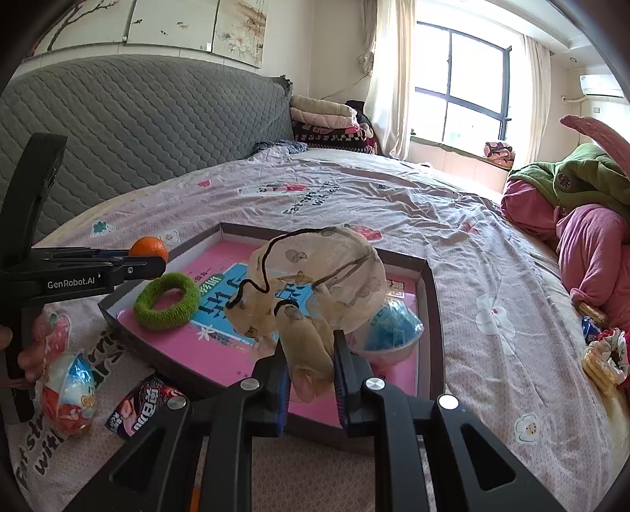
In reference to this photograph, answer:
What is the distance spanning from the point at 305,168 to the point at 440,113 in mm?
2993

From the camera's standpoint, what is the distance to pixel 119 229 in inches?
14.29

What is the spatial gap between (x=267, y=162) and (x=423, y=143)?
7.339 feet

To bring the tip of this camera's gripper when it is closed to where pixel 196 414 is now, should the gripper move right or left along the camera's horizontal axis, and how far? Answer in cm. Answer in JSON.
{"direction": "left", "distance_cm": 3.9}

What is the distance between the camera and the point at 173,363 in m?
0.135

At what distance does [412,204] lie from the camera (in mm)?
543

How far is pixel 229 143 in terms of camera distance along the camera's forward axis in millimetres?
1032

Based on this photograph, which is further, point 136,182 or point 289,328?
point 136,182

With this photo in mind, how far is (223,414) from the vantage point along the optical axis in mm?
62

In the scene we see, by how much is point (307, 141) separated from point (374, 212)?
1.540 m

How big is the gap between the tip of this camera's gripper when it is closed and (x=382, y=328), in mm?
47

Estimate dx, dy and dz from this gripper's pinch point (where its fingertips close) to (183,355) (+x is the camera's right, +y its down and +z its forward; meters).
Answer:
(-0.110, 0.031, 0.046)

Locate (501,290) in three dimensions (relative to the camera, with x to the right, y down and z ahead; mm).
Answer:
(281, 22, 281)

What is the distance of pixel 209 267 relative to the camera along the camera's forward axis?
29.4cm

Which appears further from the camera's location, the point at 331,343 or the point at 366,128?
the point at 366,128

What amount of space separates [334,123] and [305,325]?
74.44 inches

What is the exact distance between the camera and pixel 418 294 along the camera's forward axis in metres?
0.261

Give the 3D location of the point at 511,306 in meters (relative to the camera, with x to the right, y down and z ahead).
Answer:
(0.277, 0.043, 0.251)

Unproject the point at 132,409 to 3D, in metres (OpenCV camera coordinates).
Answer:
(-0.117, 0.087, 0.107)

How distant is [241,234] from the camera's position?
1.136 feet

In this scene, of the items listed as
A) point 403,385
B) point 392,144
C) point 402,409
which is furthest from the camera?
point 392,144

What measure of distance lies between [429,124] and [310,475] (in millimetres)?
3608

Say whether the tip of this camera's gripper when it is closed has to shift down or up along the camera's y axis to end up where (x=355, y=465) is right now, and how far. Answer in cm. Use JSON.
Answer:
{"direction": "down", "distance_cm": 8.1}

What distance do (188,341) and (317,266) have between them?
14.5 cm

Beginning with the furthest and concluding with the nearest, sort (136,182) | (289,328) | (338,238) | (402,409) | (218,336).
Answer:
(136,182)
(218,336)
(338,238)
(289,328)
(402,409)

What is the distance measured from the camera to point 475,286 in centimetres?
28.7

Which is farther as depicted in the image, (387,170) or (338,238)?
(387,170)
